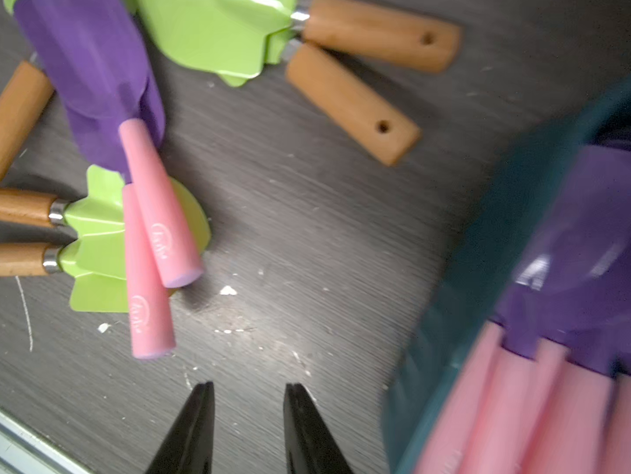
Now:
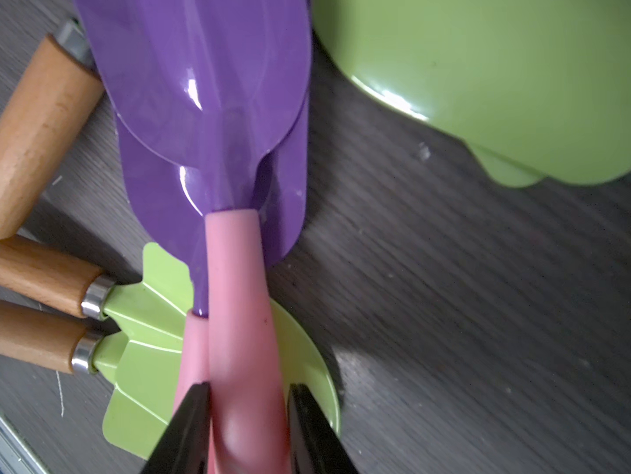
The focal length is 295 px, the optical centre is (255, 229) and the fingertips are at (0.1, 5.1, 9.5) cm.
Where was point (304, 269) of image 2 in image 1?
[175, 156]
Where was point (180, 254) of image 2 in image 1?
[111, 166]
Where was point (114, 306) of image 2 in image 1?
[72, 212]
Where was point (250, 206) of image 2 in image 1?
[140, 118]
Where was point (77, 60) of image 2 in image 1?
[41, 70]
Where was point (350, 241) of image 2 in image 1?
[192, 133]
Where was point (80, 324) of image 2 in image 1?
[45, 241]
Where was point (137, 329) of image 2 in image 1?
[90, 225]
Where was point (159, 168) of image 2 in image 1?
[89, 124]
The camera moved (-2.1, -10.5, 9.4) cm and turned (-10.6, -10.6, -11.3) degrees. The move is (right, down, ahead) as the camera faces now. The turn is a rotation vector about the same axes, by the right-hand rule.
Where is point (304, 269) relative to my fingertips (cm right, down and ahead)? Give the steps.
Match in image 1: (175, 156)
Lens distortion: small
Without the rotation = (175, 156) rotated by (10.6, 10.6, 11.3) degrees = (250, 88)
Parallax in y = 88 - 269 = -181 px
Pixels from centre = 88 - 229 = -141 px
Depth = (focal length * move down - pixels from centre * move ahead) / parallax = (295 * (-10.5) - (-141) * 9.4) / (-181) = (-3097.5 - (-1325.4)) / (-181) = -1772.1 / (-181) = 9.8 cm
Right of the camera = (x - centre x) * depth / focal length = (304 - 255) * 9.8 / 295 = 1.6 cm
Down from the camera = (y - centre y) * depth / focal length = (269 - 229) * 9.8 / 295 = 1.3 cm
Offset = (right, down, depth) - fingertips = (1.6, 1.3, 9.8) - (0.1, 5.1, 9.5) = (1.5, -3.8, 0.3) cm
Is that point where the fingertips would close? no
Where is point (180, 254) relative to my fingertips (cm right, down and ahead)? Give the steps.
Match in image 1: (111, 166)
Lens distortion: small
Without the rotation = (111, 166) rotated by (10.6, 10.6, 11.3) degrees = (187, 90)
Parallax in y = 90 - 254 = -164 px
Pixels from centre = 90 - 229 = -139 px
Depth = (focal length * move down - pixels from centre * move ahead) / parallax = (295 * (-10.5) - (-139) * 9.4) / (-164) = (-3097.5 - (-1306.6)) / (-164) = -1790.9 / (-164) = 10.9 cm
Right of the camera = (x - centre x) * depth / focal length = (180 - 255) * 10.9 / 295 = -2.8 cm
Down from the camera = (y - centre y) * depth / focal length = (254 - 229) * 10.9 / 295 = 0.9 cm
Offset = (right, down, depth) - fingertips = (-2.8, 0.9, 10.9) - (0.1, 5.1, 9.5) = (-2.9, -4.2, 1.4) cm
Is that point where the fingertips would close? no
